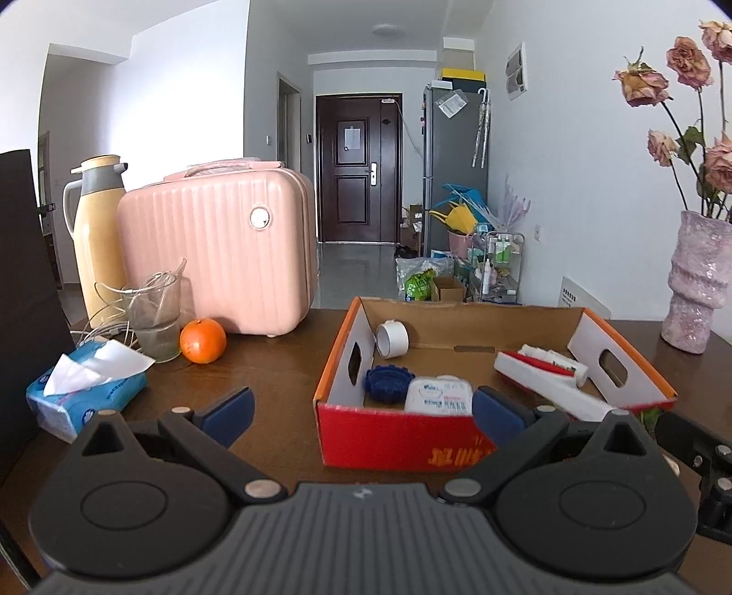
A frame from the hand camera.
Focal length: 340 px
- Compute the depth of the spot at (481, 114) in camera coordinates.
- 2.48 meters
- need distance the spot at (251, 209) to the spot at (414, 270)
- 2.40 meters
- Estimate how far the spot at (250, 554) lies from the spot at (284, 276) in the physical scene.
- 0.41 meters
- Give the 3D distance separating the spot at (452, 148) and the spot at (481, 162).
- 0.27 meters
